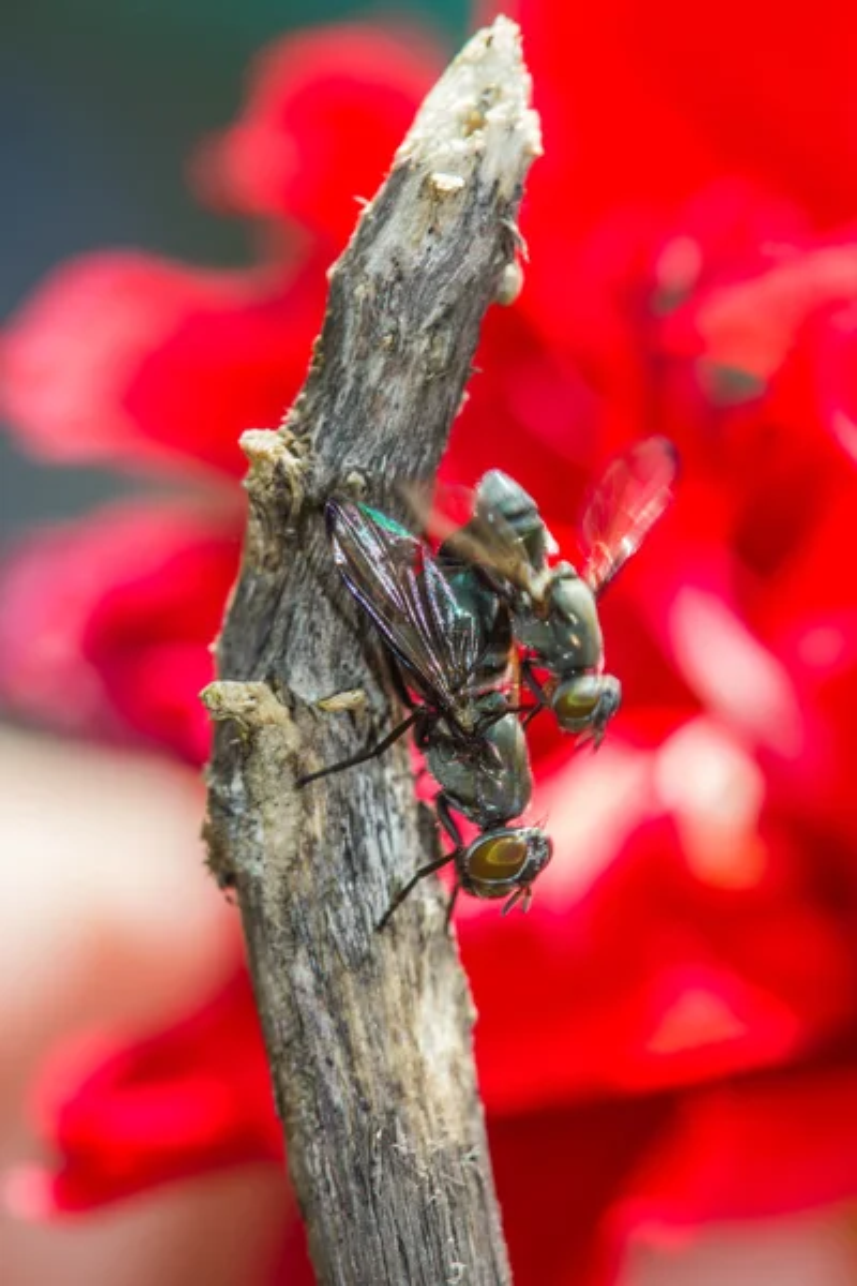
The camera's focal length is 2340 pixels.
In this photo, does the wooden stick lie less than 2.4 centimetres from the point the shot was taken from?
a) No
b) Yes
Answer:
a
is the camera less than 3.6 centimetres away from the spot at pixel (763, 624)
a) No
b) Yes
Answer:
a
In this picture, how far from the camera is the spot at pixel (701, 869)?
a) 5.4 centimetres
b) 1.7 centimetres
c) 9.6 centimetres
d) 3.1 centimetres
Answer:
a
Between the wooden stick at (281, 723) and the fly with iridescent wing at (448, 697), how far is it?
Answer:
0.3 centimetres
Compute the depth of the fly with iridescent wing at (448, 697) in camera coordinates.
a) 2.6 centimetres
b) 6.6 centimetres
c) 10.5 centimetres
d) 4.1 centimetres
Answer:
d
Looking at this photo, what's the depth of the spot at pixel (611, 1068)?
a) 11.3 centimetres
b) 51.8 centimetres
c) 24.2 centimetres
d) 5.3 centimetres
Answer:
d
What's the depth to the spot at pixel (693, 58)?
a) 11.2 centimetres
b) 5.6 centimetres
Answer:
b
